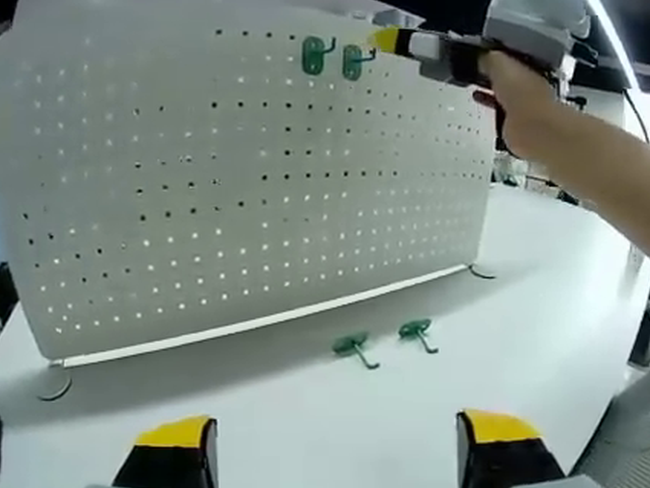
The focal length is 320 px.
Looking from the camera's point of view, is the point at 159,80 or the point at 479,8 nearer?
the point at 159,80

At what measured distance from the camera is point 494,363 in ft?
1.057

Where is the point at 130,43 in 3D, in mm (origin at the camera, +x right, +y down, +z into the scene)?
(-179, -189, 217)

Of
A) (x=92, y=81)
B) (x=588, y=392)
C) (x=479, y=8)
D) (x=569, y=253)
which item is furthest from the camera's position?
(x=479, y=8)

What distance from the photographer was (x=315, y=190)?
36.8 centimetres

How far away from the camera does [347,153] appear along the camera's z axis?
1.225 feet

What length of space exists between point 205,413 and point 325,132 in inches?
12.35

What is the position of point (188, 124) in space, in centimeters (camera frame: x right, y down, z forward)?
(-12.9, -11.5, 27.5)

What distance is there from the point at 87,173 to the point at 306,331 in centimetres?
30.1

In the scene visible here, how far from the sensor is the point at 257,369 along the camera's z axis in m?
0.313

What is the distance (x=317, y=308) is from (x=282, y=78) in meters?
0.287

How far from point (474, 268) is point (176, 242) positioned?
1.719 ft

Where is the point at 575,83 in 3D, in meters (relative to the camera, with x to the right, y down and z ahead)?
(4.017, -2.724, 3.588)

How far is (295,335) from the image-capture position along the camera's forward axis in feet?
1.224

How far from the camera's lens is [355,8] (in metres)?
2.716

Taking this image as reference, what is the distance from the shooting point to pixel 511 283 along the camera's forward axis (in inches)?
20.49

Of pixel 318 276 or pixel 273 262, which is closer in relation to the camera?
pixel 273 262

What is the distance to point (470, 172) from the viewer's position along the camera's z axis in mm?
499

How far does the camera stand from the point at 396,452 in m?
0.220

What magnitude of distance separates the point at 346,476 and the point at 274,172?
0.968ft

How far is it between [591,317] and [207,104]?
63.4 centimetres

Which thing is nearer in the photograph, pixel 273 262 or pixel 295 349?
pixel 295 349

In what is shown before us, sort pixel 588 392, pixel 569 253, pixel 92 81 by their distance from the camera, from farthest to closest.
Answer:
pixel 569 253, pixel 588 392, pixel 92 81
